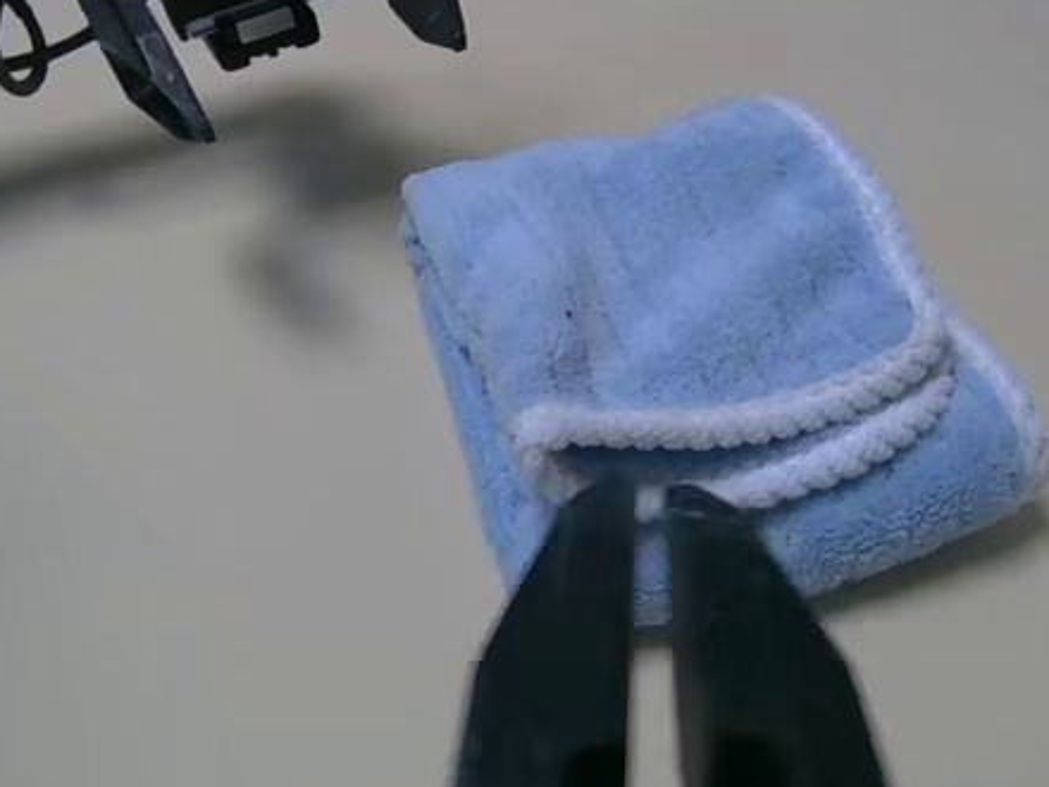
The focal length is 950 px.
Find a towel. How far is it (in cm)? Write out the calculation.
Position in the image: (692, 301)
Endpoints: (457, 429), (936, 291)
Apparent size = sqrt((936 - 457)^2 + (429 - 291)^2) = 498 px
True size ≈ 11.9 cm
Depth = focal length * true size / apparent size = 950 * 11.9 / 498 = 22.7 cm
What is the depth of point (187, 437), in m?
0.255
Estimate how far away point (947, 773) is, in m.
0.170
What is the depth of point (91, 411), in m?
0.267
